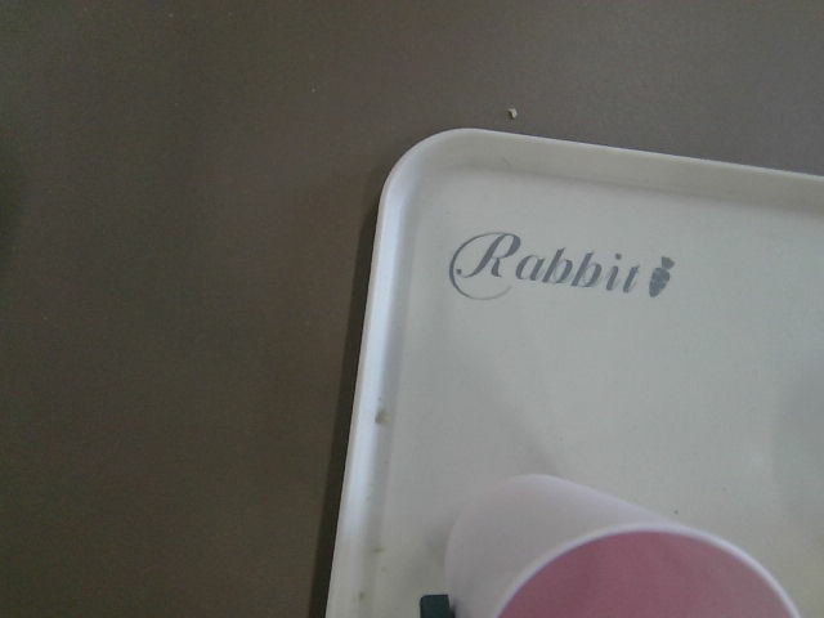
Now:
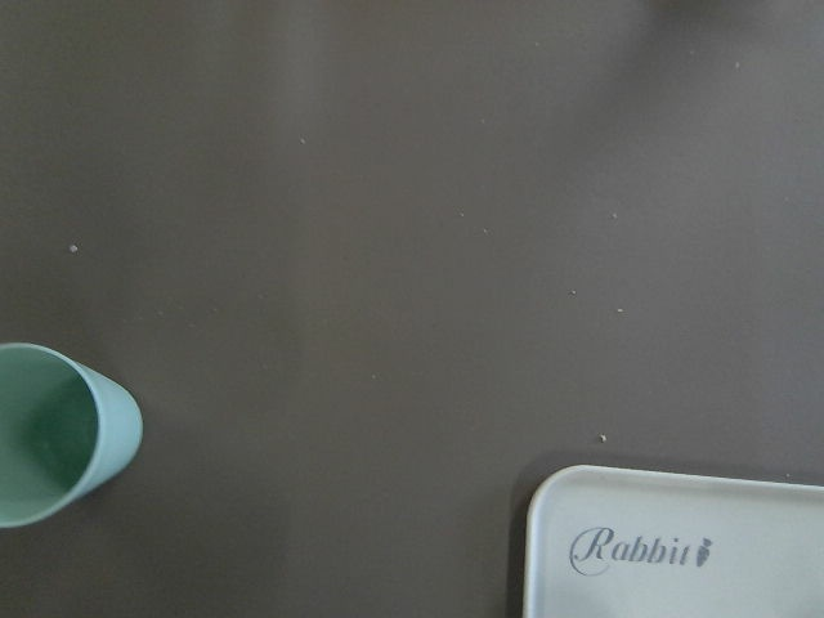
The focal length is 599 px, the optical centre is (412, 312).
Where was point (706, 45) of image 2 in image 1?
out of view
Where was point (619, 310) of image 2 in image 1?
out of view
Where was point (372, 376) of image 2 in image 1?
out of view
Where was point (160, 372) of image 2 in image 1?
out of view
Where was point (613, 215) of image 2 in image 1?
out of view
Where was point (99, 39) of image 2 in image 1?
out of view
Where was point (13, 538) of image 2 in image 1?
out of view
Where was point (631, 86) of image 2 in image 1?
out of view
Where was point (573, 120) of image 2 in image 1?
out of view
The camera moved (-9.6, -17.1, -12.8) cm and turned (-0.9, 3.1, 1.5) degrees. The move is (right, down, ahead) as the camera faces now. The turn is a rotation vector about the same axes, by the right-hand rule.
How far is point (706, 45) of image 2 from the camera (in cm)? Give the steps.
Same point in image 1: out of view, so can't triangulate
Depth ≈ 43.9 cm
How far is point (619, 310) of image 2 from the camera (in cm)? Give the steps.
Same point in image 1: out of view, so can't triangulate
Depth ≈ 40.0 cm
